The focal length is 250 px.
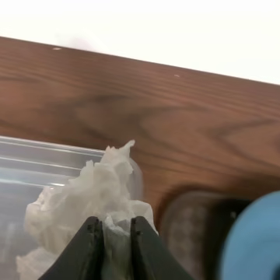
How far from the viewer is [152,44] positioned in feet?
1.107

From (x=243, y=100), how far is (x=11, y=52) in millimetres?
333

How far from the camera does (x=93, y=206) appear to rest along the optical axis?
9.9 centimetres

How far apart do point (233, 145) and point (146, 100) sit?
0.421ft

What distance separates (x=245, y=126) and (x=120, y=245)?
1.052ft

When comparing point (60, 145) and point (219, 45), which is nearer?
point (60, 145)

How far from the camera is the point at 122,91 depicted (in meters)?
0.339

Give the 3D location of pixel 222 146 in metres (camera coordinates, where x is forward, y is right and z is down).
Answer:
(0.340, 0.106, 0.009)

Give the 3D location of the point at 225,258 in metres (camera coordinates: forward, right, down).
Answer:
(0.231, 0.075, 0.105)

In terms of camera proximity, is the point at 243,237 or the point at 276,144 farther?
the point at 276,144

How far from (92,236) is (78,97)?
0.874ft

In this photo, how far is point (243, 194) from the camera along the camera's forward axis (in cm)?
31.8

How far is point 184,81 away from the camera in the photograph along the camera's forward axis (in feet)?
1.214

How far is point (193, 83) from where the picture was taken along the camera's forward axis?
0.373 meters

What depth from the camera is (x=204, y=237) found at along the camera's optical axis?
11.08 inches

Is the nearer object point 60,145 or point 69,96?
point 60,145

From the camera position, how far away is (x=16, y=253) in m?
0.226
